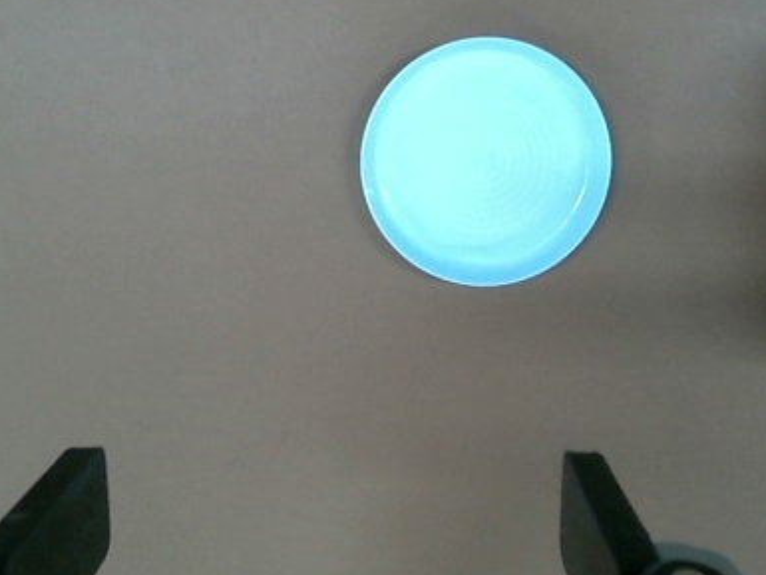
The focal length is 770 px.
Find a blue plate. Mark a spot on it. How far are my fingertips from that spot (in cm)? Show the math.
Where the fingertips would meet: at (334, 495), depth: about 16.4 cm
Blue plate: at (484, 160), depth: about 58.8 cm
Forward = object depth - fingertip depth = 58.8 - 16.4 = 42.4 cm
Right of the fingertips: about 8.8 cm
Down from the fingertips: about -9.5 cm
Distance = sqrt(forward^2 + right^2 + down^2) = sqrt(42.4^2 + 8.8^2 + (-9.5)^2) = 44.3 cm
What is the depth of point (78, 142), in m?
0.608
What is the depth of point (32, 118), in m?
0.607
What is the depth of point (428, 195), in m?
0.594
